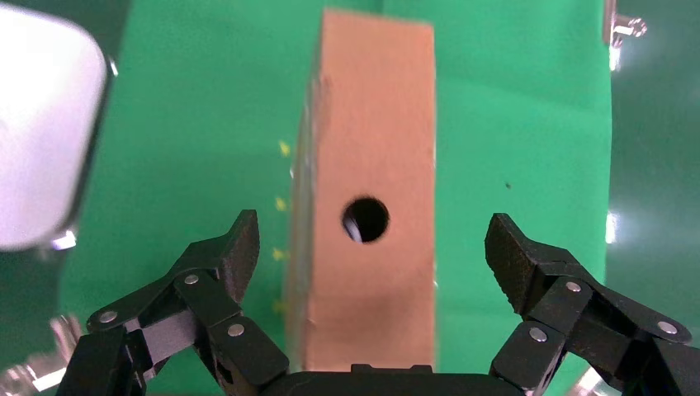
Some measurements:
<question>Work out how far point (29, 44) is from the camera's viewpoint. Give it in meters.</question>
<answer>0.367 m</answer>
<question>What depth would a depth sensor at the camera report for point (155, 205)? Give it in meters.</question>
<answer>0.364 m</answer>
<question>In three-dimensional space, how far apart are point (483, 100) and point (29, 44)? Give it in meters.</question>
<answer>0.496 m</answer>
